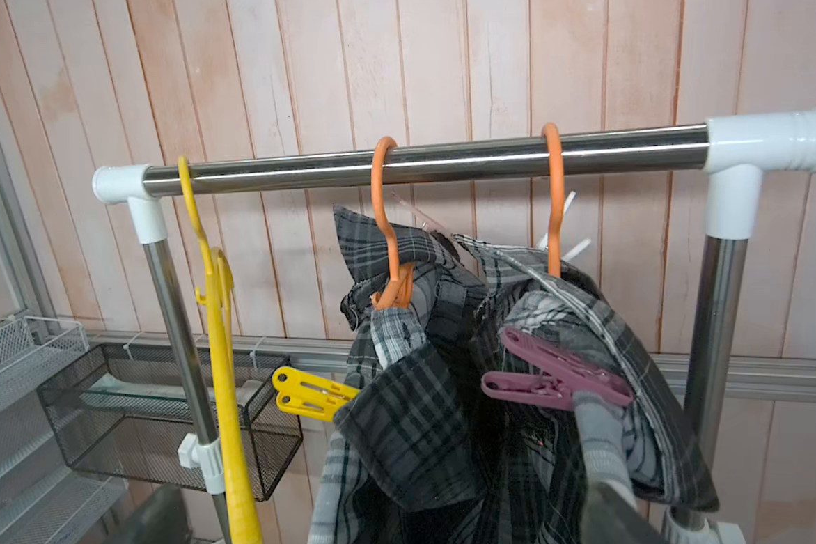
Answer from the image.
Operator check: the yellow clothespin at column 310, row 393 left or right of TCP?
left
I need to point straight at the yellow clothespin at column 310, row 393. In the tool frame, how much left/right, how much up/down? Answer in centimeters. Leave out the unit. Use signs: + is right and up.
-4.2, -8.9
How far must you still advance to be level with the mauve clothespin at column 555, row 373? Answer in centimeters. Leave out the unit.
9.1
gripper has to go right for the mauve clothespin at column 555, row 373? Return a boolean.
true
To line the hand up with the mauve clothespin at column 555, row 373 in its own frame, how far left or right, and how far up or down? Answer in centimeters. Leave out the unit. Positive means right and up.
7.0, -4.6
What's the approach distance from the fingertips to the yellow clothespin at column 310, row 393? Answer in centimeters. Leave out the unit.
12.6
